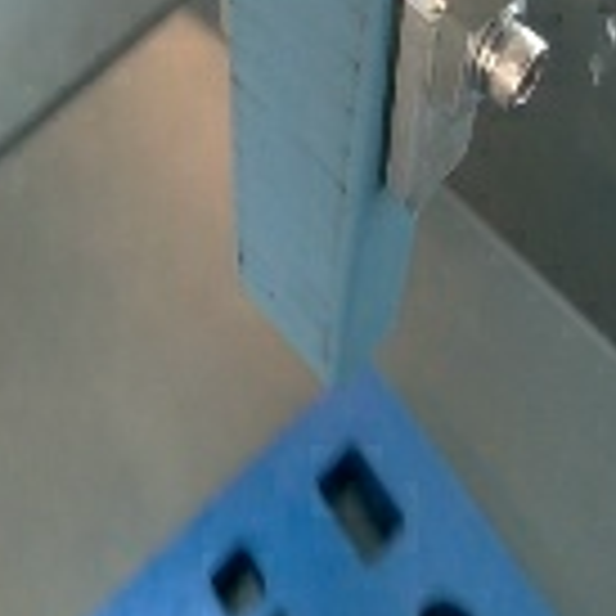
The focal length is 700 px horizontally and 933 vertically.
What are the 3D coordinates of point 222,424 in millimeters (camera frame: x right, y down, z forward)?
(-53, 54, 440)

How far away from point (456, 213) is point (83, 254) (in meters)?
0.264

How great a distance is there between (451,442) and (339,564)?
11.0 centimetres

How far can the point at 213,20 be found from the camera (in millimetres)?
572

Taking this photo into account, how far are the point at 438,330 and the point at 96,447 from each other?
22.3 centimetres

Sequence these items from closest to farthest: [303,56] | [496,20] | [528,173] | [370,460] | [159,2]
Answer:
[496,20] → [303,56] → [370,460] → [528,173] → [159,2]

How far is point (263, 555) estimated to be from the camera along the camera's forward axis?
0.360 metres

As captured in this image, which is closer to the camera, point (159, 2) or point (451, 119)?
point (451, 119)

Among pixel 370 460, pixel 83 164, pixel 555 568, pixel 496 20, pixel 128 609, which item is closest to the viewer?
pixel 496 20

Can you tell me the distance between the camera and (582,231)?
43.3cm

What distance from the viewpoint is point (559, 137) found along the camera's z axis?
0.413 metres

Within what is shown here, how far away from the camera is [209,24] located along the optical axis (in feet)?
1.869

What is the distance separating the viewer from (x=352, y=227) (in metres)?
0.140

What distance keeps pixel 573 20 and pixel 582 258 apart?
0.400 feet

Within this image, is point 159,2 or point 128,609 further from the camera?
point 159,2

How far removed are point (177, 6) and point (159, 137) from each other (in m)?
0.107

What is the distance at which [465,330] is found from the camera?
464mm

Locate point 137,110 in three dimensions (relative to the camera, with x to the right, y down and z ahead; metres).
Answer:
(-0.133, -0.116, 0.536)

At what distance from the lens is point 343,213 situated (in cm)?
13.8

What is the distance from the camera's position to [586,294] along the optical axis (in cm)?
45.6

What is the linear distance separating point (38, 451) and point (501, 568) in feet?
0.897

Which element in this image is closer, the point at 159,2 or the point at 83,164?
the point at 83,164

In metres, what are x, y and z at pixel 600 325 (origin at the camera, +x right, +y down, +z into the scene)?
(0.190, 0.008, 0.460)
